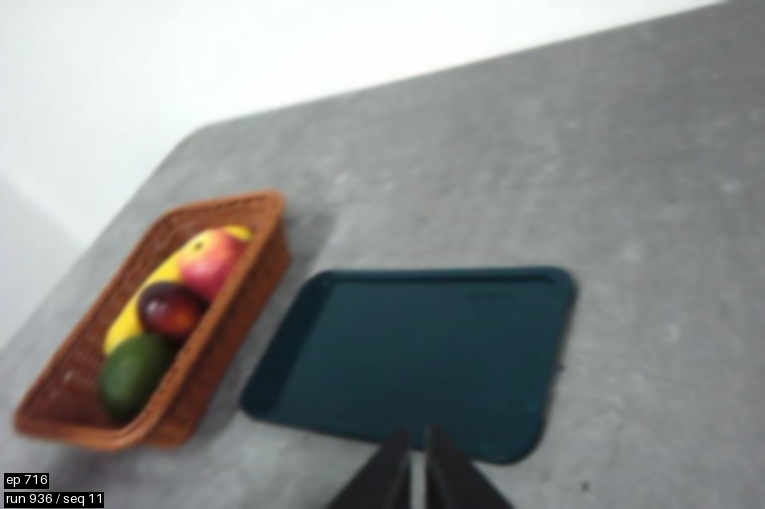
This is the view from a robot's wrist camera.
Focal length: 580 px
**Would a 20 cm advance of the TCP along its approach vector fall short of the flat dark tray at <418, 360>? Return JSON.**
{"answer": true}

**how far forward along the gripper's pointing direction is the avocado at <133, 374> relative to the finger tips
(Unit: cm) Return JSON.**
{"answer_cm": 33.6}

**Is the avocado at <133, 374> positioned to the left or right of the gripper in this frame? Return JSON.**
{"answer": "left"}

